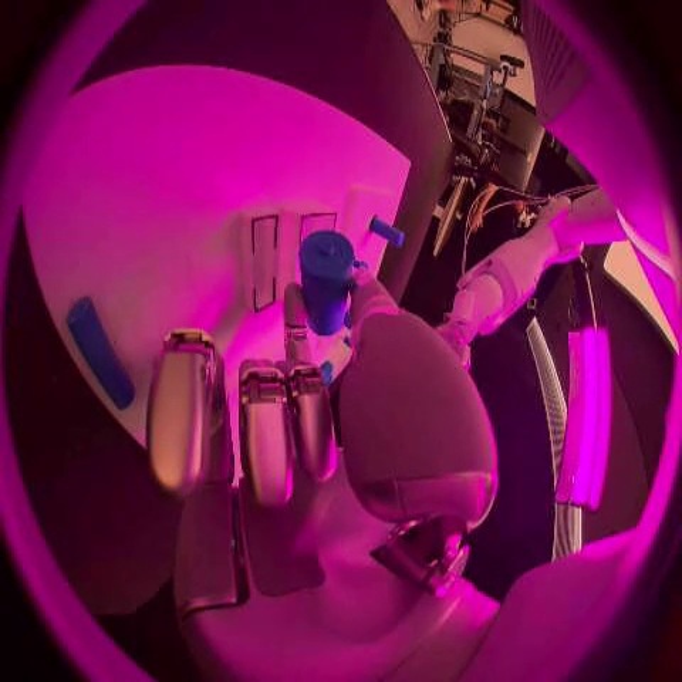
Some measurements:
Pick the nearer of the spot at pixel (398, 188) and the spot at pixel (344, 157).

spot at pixel (344, 157)

distance from the spot at pixel (398, 188) to the spot at pixel (191, 242)? (Unit: cm) Just the number.

28.2

Relative to the camera, is the spot at pixel (368, 205) farther off than the spot at pixel (311, 212)? (Y/N)

Y

